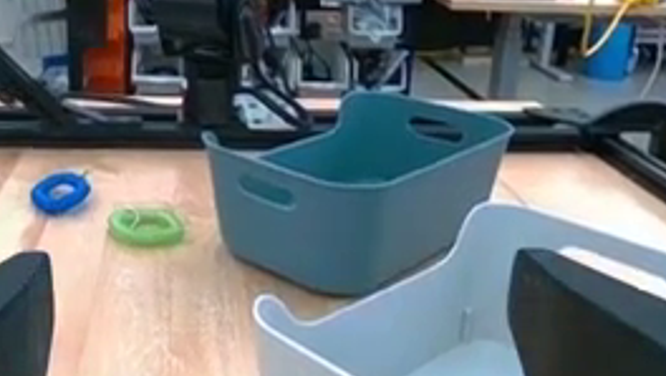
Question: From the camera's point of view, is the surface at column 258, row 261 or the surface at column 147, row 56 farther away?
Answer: the surface at column 147, row 56

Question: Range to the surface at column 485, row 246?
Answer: 44.8cm

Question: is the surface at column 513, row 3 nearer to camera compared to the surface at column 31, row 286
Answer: no

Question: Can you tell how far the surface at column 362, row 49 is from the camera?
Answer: 233.3cm

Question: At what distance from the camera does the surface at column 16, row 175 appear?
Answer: 64.7cm

